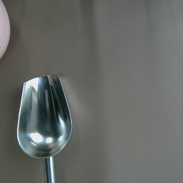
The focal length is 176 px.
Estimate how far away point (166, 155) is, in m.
0.326
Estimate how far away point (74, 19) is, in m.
0.344
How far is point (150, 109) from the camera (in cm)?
33.0
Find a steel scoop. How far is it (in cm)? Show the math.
Location: (44, 122)
Opposite edges: (17, 126), (71, 130)
Size in pixels = sqrt((71 - 17)^2 + (130 - 126)^2) = 54 px
Real size: about 9.8 cm
Depth = focal length * real size / size in pixels = 176 * 9.8 / 54 = 31.9 cm
